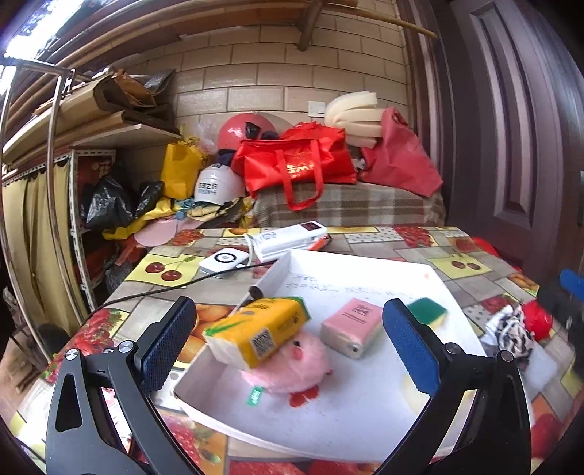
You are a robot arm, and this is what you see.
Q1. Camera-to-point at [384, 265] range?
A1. Around 331 millimeters.

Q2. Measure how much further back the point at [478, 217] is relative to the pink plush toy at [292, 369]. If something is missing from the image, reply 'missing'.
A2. Around 570 millimeters, I think.

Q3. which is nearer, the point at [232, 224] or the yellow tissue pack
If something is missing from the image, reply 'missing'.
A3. The yellow tissue pack.

